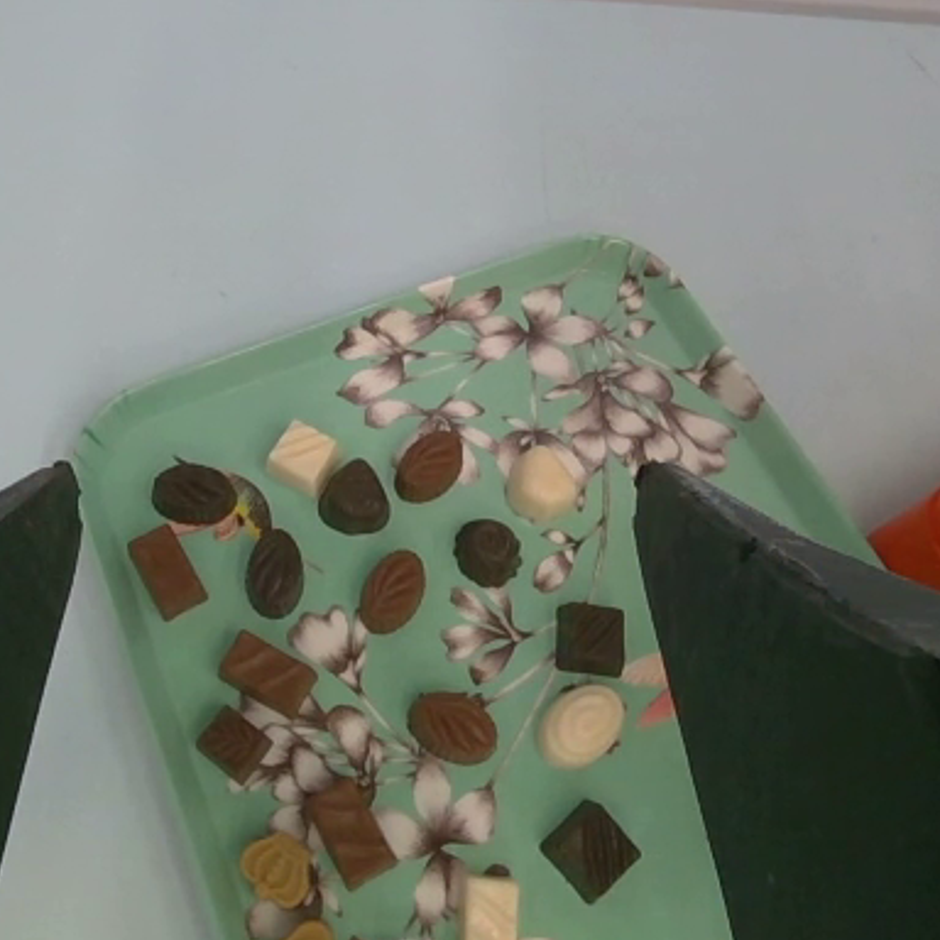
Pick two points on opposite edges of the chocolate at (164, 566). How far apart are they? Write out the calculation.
Physical size ~ 3.4 cm
Opposite edges: (148, 534), (185, 609)
Apparent size = sqrt((185 - 148)**2 + (609 - 534)**2) = 84 px
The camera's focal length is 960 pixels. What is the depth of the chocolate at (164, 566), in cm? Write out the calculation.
Distance from the camera = focal length * physical size / apparent size = 960 * 3.4 / 84 = 38.9 cm
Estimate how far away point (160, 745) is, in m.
0.359
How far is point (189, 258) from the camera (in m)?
0.487
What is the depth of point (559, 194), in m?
0.525
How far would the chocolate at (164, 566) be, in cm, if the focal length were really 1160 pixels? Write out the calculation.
Distance from the camera = focal length * physical size / apparent size = 1160 * 3.4 / 84 = 47.0 cm
